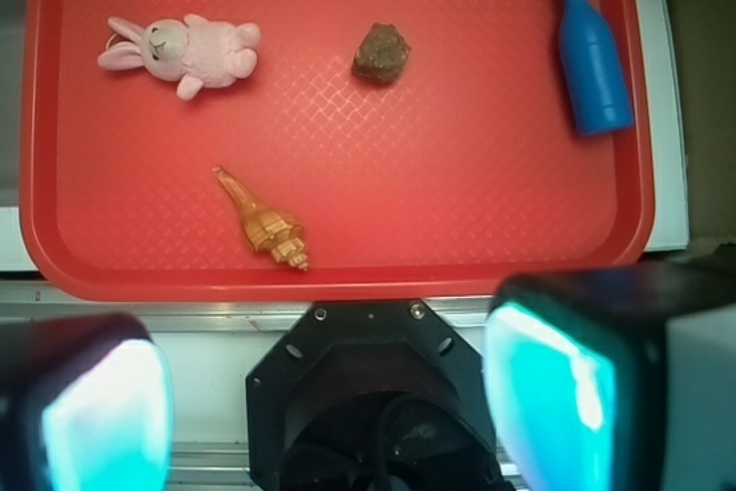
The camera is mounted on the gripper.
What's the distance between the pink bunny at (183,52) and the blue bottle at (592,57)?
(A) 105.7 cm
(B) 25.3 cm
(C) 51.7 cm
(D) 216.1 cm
B
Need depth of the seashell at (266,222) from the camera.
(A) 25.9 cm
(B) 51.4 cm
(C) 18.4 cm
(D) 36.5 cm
A
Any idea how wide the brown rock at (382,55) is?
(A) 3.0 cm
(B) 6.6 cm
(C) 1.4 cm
A
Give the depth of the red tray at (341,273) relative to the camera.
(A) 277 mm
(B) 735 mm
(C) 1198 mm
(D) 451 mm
A
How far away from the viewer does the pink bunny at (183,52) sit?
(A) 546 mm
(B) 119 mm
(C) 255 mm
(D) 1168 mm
C
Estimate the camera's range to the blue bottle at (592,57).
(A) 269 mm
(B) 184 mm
A
